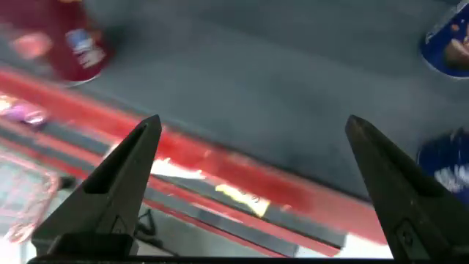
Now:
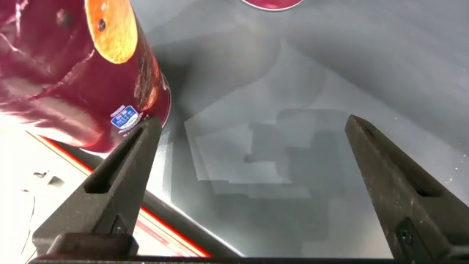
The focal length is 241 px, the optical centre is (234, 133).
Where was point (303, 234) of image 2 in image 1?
[190, 98]
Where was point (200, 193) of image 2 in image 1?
[126, 88]
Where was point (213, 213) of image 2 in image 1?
[135, 96]
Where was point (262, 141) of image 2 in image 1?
[162, 59]
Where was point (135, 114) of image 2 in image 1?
[78, 43]
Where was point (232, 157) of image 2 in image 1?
[144, 69]
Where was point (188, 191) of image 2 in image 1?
[119, 88]
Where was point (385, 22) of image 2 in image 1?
out of view
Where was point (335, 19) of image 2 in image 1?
out of view
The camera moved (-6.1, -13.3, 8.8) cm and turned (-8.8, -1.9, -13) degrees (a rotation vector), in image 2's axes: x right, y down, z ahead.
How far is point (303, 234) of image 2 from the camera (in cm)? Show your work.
Match in image 1: (190, 98)
Lens distortion: small
With the camera's turn undone = (190, 98) rotated by (8.8, 1.9, 13) degrees = (210, 51)
Disparity in y = 51 - 234 = -183 px
Pixels from centre = 51 - 133 = -82 px
Depth = (focal length · move down - pixels from centre · move ahead) / disparity = (241 · (-13.3) - (-82) · 8.8) / (-183) = (-3205.3 - (-721.6)) / (-183) = -2483.7 / (-183) = 13.6 cm
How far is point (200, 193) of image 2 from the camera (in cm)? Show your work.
Match in image 1: (126, 88)
Lens distortion: small
With the camera's turn undone = (126, 88) rotated by (8.8, 1.9, 13) degrees = (148, 26)
Disparity in y = 26 - 193 = -167 px
Pixels from centre = 26 - 133 = -107 px
Depth = (focal length · move down - pixels from centre · move ahead) / disparity = (241 · (-13.3) - (-107) · 8.8) / (-167) = (-3205.3 - (-941.6)) / (-167) = -2263.7 / (-167) = 13.6 cm
